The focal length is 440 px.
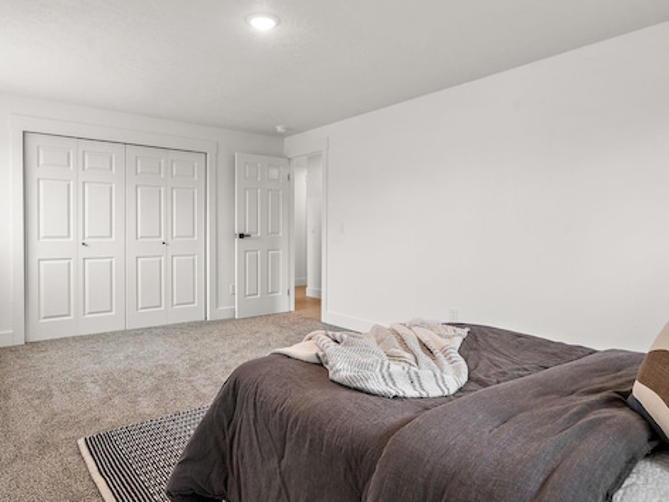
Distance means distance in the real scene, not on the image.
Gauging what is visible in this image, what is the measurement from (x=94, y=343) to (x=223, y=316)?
1.59 m

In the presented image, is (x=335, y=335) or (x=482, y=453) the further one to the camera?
(x=335, y=335)

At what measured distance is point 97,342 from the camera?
4203mm

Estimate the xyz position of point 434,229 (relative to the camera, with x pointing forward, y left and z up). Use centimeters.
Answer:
(409, -92, 20)

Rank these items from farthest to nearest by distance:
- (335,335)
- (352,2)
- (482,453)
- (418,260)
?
(418,260), (352,2), (335,335), (482,453)

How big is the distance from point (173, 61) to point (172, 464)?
2.76 metres

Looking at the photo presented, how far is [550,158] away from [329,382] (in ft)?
8.84

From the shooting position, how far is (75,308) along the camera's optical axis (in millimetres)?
4438

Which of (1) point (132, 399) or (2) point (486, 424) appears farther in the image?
(1) point (132, 399)

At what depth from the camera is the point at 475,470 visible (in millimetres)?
891

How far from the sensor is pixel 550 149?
10.7ft

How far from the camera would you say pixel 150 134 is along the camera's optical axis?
15.7 feet

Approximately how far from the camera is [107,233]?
4.59 metres

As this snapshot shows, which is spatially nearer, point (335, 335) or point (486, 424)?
point (486, 424)

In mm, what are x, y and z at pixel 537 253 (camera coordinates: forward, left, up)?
(3365, -1524, -15)

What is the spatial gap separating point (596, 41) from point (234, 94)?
9.43ft

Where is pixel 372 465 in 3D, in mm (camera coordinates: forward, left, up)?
(1043, -87, -509)

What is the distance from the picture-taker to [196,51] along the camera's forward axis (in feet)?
10.1

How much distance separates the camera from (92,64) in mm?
3254

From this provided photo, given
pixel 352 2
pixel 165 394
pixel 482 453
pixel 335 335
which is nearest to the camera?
pixel 482 453

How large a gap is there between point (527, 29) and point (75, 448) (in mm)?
3559

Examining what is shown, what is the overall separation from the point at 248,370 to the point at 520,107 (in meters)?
2.99

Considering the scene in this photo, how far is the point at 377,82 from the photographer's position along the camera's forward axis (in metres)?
3.78
